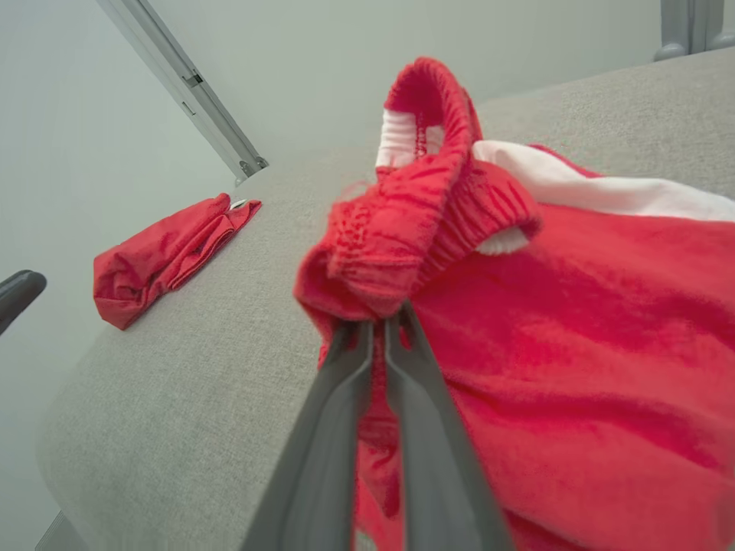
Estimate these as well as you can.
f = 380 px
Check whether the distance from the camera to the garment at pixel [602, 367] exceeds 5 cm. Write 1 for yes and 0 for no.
1
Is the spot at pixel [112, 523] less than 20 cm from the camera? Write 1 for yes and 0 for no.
0
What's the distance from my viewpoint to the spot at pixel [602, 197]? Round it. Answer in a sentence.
The spot at pixel [602, 197] is at a depth of 15 cm.
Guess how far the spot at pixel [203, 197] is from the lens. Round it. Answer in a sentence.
The spot at pixel [203, 197] lies at roughly 95 cm from the camera.
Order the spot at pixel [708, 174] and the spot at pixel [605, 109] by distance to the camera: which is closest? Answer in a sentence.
Of the spot at pixel [708, 174] and the spot at pixel [605, 109], the lower depth value goes to the spot at pixel [708, 174].
